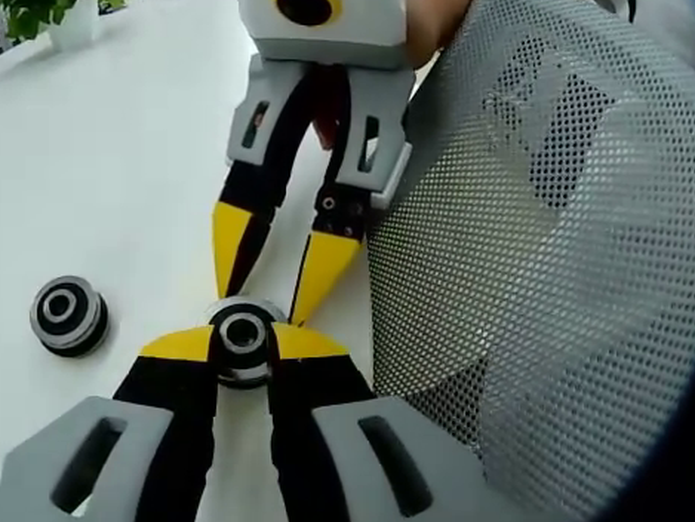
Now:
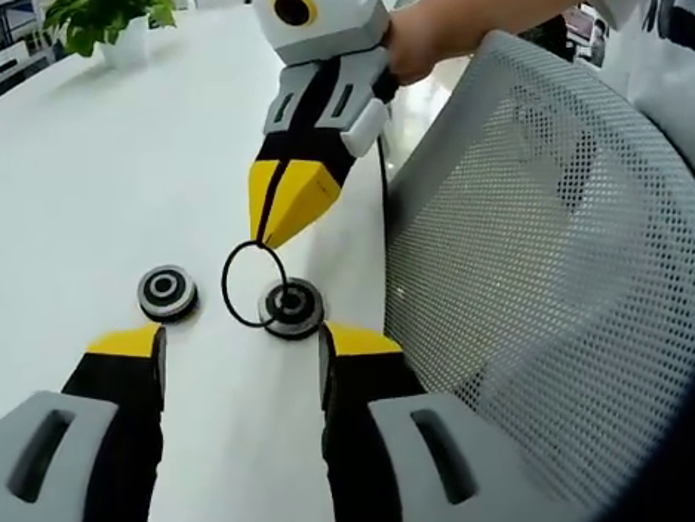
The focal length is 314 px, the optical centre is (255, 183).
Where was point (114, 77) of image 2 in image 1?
[60, 60]
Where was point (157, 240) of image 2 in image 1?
[68, 242]
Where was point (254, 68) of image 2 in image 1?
[205, 45]
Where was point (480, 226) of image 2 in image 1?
[496, 216]
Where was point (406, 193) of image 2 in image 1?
hidden
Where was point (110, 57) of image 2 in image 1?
[56, 39]
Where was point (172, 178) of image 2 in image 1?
[95, 163]
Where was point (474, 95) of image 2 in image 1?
[475, 51]
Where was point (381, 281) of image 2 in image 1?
[362, 294]
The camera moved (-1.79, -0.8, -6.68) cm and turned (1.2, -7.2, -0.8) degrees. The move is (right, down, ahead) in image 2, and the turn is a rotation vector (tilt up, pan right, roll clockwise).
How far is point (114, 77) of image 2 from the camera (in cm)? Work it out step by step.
Match in image 1: (60, 60)
Lens distortion: too large to triangulate
Estimated depth: about 68.8 cm
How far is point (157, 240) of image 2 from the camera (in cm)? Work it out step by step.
Match in image 1: (68, 242)
Lens distortion: too large to triangulate
Estimated depth: about 26.4 cm
